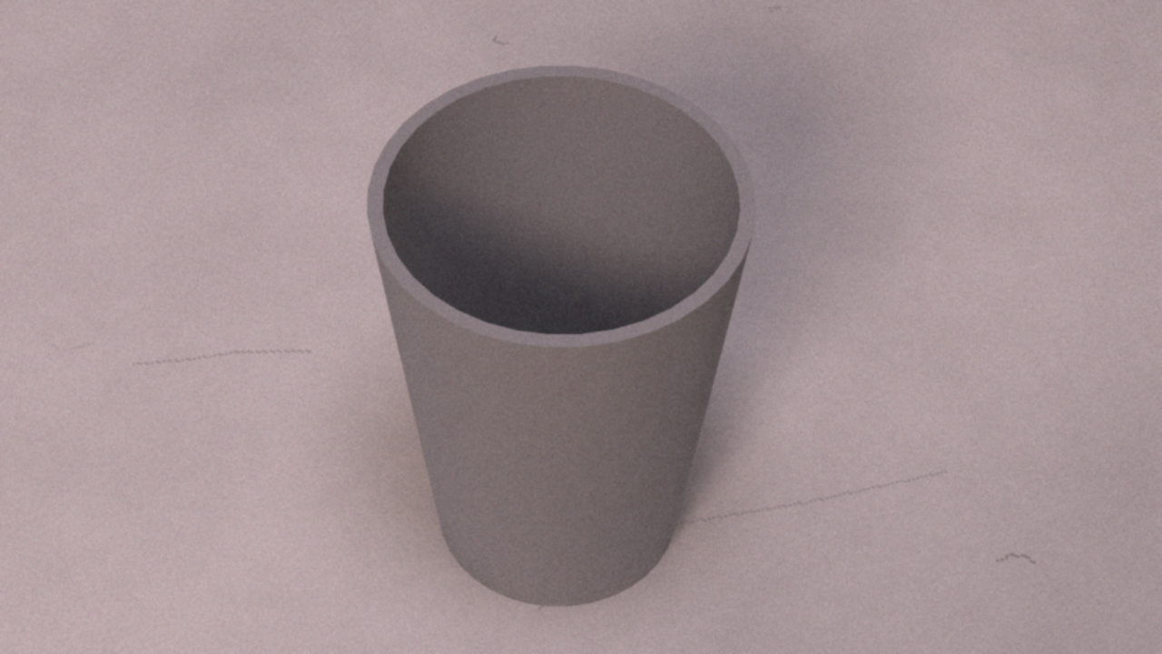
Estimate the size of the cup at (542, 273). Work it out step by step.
Physical size ≈ 11.1 cm
Edges: (465, 571), (597, 68)
Apparent size = sqrt((597 - 465)^2 + (571 - 68)^2) = 520 px
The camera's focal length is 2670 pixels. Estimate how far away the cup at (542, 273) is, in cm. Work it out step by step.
Depth = focal length * physical size / apparent size = 2670 * 11.1 / 520 = 57.0 cm
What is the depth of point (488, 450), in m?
0.51
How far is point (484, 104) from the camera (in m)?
0.52
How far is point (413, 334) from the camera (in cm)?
49.7
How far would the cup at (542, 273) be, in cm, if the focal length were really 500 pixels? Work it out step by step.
Depth = focal length * physical size / apparent size = 500 * 11.1 / 520 = 10.7 cm
